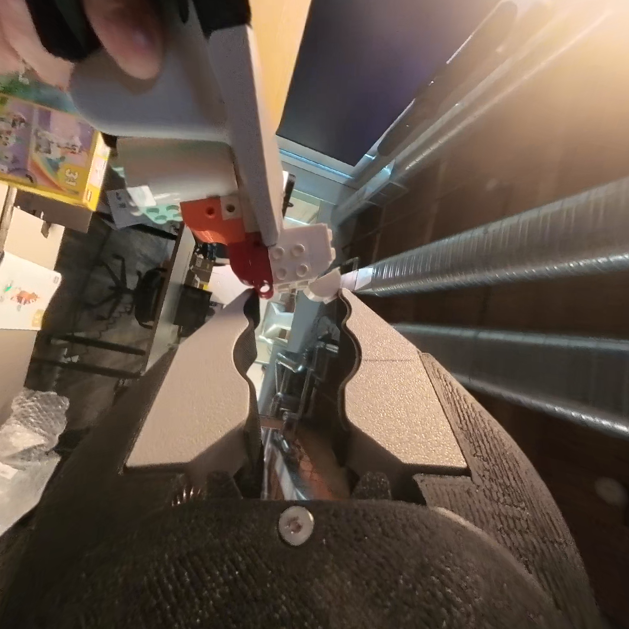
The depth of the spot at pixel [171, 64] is 0.09 meters.
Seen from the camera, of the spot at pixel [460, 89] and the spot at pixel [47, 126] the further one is the spot at pixel [460, 89].
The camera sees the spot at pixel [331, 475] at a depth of 3.71 meters.
